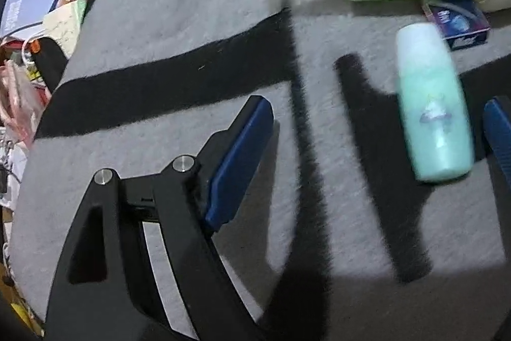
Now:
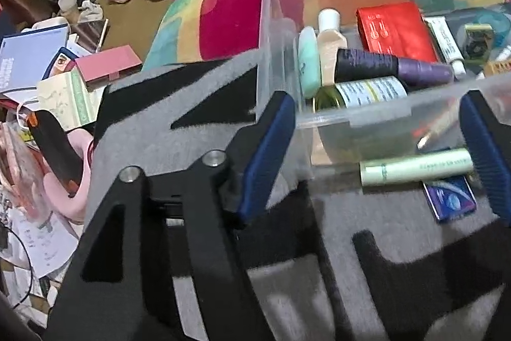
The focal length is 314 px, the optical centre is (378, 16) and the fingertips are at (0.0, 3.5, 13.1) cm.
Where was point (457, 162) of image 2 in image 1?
out of view
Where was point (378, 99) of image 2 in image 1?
out of view
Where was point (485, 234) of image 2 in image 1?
[502, 65]
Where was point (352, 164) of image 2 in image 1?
out of view
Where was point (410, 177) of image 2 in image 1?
out of view
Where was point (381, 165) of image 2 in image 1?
out of view
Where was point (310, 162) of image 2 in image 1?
out of view
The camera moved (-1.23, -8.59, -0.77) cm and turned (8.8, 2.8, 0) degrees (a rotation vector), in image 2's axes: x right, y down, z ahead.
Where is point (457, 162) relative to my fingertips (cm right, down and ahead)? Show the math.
Match in image 1: out of view, so can't triangulate
Depth by eye ≈ 17.0 cm
Right of the camera ≈ 4.7 cm
Down from the camera ≈ 8.8 cm
From the fingertips = (right, down, depth) - fingertips = (4.7, 8.8, 17.0) - (0.0, 3.5, 13.1) = (4.7, 5.3, 3.9) cm
If I closed now, would that point be between the fingertips? no
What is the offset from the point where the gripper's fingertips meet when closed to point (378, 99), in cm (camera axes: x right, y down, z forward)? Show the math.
Match in image 1: out of view, so can't triangulate
Depth by eye ≈ 17.9 cm
Right of the camera = (x - centre x) * depth / focal length = (378 - 378) * 17.9 / 314 = 0.0 cm
Down from the camera = (y - centre y) * depth / focal length = (99 - 16) * 17.9 / 314 = 4.7 cm
From the fingertips = (right, down, depth) - fingertips = (0.0, 4.7, 17.9) - (0.0, 3.5, 13.1) = (0.0, 1.2, 4.8) cm
If I closed now, would that point be between the fingertips? no
